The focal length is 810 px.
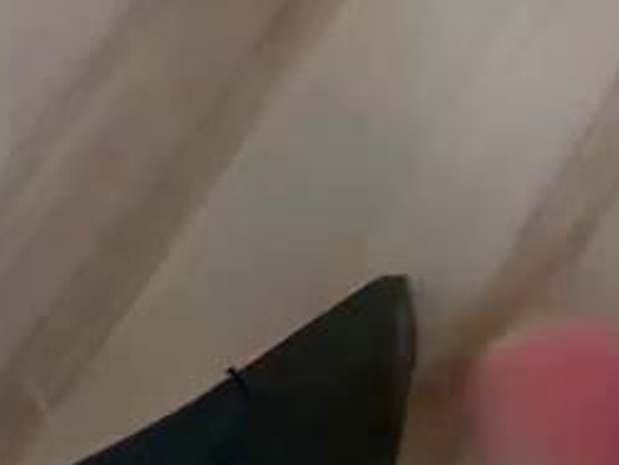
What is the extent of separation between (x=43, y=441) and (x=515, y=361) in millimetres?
61

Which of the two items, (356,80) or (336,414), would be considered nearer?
(336,414)

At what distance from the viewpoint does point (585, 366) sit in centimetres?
10.9

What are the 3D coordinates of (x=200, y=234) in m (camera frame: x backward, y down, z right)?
(-0.110, 0.000, -0.013)

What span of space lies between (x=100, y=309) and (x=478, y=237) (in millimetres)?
49

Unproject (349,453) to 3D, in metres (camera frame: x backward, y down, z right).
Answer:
(-0.081, 0.021, 0.004)

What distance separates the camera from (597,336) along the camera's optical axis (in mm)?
109

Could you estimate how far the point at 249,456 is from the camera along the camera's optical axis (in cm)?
6.4

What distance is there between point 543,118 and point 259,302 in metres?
0.05

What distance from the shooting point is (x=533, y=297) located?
0.11 m

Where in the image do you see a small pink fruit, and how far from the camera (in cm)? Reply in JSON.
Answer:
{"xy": [600, 441], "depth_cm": 10.9}

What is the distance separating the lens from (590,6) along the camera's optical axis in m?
0.11

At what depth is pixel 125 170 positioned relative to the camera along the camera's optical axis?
0.11 metres

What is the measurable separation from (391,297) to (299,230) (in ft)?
0.06

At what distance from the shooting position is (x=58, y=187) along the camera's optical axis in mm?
110

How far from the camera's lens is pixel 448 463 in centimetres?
11.0
